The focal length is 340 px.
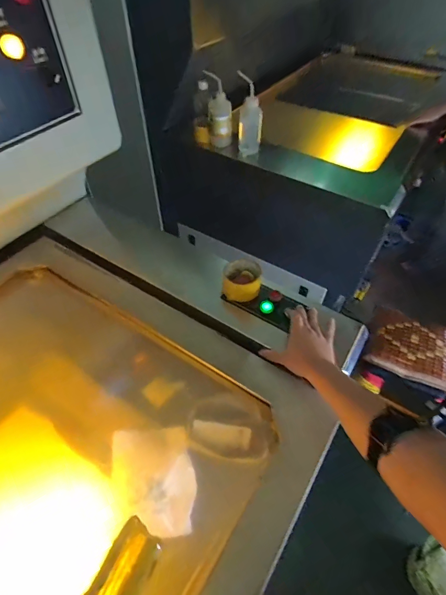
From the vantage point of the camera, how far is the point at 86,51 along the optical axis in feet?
2.059

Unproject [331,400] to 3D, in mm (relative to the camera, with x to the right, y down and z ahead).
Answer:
(173, 164, 536)

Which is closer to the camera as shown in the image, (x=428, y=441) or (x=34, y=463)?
(x=428, y=441)

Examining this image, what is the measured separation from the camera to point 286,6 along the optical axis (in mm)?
1318

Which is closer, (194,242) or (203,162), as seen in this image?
(203,162)

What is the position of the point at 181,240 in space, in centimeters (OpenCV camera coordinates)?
(-18.7, -26.1, 153.5)

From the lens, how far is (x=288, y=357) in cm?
63.5

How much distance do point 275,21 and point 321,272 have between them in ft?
3.457

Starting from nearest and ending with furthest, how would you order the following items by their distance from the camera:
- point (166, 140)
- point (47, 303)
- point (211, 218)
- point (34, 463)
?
point (34, 463)
point (47, 303)
point (166, 140)
point (211, 218)

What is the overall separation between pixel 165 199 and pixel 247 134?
499 mm

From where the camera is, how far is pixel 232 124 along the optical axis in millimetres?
1110

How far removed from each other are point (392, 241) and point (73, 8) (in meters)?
1.789

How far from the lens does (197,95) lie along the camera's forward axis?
3.638 ft

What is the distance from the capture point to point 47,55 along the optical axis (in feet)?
1.787

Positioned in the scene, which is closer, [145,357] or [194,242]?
[145,357]

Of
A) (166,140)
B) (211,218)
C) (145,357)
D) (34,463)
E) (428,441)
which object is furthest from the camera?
(211,218)

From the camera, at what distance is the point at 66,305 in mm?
1009

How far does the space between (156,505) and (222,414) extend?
243 millimetres

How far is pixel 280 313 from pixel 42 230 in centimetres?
66.0

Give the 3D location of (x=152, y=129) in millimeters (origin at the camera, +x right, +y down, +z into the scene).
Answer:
(-265, -627, 1261)

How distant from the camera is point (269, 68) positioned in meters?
1.584

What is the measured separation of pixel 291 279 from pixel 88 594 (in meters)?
1.103

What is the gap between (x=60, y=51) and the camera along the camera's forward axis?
0.566 m
